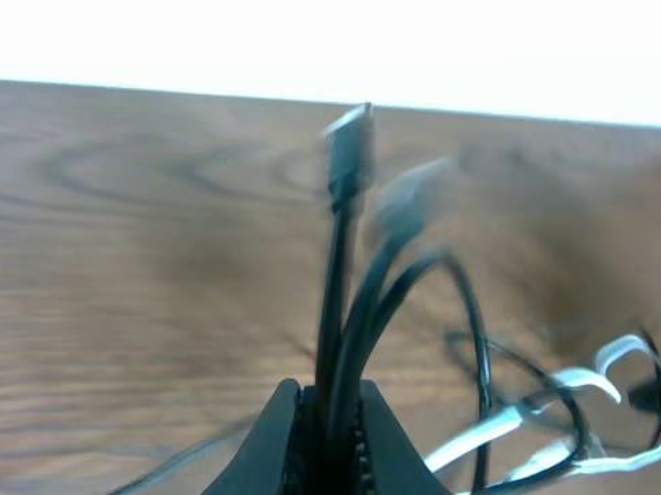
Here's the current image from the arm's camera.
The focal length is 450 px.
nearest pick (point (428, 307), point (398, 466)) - Point (398, 466)
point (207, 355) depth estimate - 14 in
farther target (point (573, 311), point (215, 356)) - Point (573, 311)
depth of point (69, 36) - 15 in
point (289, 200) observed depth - 18 in
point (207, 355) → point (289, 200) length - 7 in
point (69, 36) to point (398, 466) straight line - 18 in
